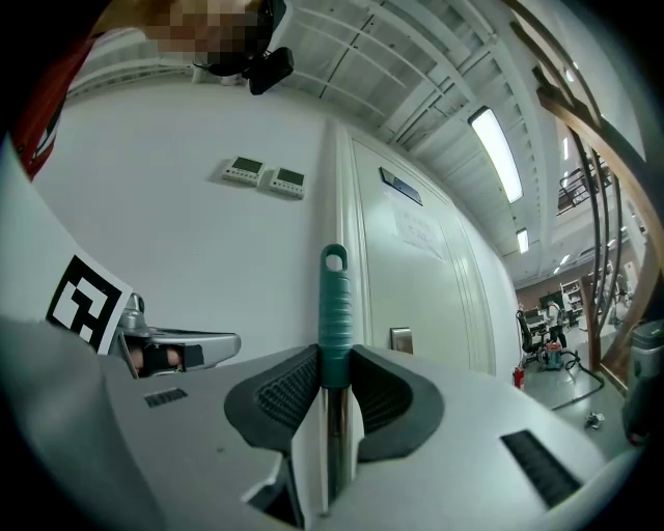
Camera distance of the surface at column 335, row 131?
60.6 cm
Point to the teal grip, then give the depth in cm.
column 334, row 301, 10.1 cm
